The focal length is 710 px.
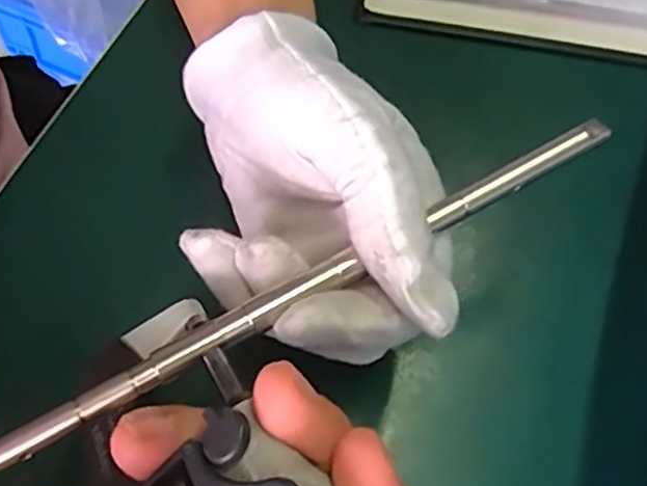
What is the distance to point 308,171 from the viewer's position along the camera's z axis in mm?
208

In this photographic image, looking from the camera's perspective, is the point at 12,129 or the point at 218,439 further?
the point at 12,129

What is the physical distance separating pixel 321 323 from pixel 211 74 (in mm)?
96

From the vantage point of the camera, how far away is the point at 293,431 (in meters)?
0.160

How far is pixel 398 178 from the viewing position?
0.188m

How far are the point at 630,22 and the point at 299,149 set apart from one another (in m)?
0.198

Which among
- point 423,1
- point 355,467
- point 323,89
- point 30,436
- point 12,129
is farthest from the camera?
point 12,129

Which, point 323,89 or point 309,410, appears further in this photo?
point 323,89

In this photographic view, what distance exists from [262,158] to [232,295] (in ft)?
0.142

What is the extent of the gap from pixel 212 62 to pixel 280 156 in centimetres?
4.5

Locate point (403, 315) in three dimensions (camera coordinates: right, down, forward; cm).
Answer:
(2.1, 1.9, 19.1)

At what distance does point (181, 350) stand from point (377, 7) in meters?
0.200

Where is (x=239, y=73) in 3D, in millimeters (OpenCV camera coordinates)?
(-26, -53, 220)

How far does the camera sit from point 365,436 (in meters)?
0.154

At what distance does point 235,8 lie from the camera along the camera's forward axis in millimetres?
251

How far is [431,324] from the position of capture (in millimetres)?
185

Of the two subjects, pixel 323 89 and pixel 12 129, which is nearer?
pixel 323 89

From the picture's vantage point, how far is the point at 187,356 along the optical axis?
0.187 meters

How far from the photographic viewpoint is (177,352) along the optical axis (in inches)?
7.36

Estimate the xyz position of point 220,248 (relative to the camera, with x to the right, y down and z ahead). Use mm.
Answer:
(-30, 2, 206)

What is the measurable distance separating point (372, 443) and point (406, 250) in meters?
0.052

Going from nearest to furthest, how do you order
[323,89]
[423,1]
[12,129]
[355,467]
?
[355,467] → [323,89] → [423,1] → [12,129]

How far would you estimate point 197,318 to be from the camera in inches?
7.68
